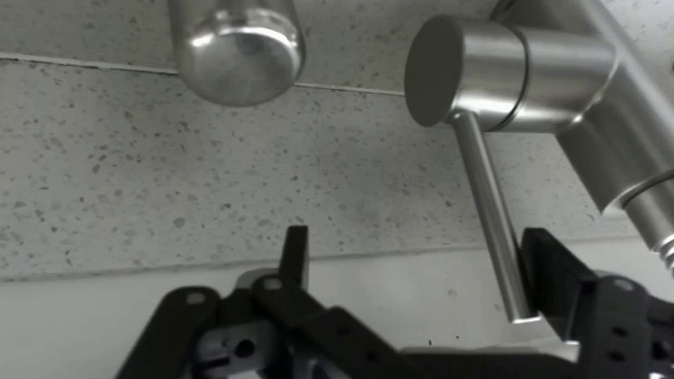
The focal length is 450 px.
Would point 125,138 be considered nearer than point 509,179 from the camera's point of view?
Yes

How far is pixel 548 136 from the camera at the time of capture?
0.306 m

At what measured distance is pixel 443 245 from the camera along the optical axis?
22.3 cm

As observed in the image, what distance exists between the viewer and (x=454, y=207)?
0.240m

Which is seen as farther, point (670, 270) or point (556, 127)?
point (556, 127)

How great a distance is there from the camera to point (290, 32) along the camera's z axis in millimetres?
145

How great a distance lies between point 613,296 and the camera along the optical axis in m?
0.113

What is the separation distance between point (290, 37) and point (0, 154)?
0.401ft

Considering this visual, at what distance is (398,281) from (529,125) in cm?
8.8

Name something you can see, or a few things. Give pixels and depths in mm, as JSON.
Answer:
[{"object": "short metal cylinder", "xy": [238, 51], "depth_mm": 143}]

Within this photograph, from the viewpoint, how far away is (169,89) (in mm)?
217

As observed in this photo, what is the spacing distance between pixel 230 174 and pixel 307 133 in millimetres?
50

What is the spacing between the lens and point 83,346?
0.145 metres

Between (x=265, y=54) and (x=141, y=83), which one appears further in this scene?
(x=141, y=83)

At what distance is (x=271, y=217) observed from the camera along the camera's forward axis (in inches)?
7.78

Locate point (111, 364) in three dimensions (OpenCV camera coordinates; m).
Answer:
(-0.073, 0.057, 0.145)

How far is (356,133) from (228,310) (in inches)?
5.92

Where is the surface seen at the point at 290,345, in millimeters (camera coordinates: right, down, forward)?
(-10, 34, 97)
